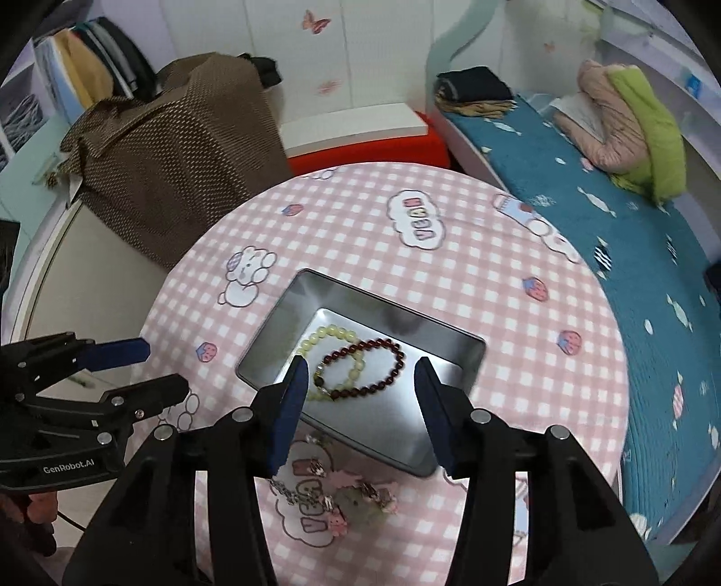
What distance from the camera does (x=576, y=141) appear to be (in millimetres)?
820

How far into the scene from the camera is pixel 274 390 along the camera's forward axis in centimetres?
9.3

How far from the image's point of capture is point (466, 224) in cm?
29.7

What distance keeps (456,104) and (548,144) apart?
431mm

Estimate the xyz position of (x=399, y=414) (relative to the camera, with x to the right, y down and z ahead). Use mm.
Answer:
(32, 96, 206)

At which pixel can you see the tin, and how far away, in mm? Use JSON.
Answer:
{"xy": [289, 316], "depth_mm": 212}

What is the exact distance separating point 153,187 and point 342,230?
0.60 m

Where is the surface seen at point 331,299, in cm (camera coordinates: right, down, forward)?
(-2.3, 0.5, 23.0)

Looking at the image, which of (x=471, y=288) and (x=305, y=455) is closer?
(x=305, y=455)

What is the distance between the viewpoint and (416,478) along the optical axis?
17.9 cm

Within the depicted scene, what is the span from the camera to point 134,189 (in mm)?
526

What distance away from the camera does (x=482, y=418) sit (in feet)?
0.24

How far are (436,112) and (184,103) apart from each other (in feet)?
3.55

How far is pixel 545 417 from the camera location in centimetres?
18.4

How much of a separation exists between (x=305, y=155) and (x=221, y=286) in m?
0.91

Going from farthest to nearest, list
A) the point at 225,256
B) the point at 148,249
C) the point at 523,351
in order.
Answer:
1. the point at 148,249
2. the point at 225,256
3. the point at 523,351

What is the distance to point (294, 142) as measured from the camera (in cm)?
102.1

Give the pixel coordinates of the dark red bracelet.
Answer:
[383,347]

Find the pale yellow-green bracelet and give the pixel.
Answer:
(331,334)
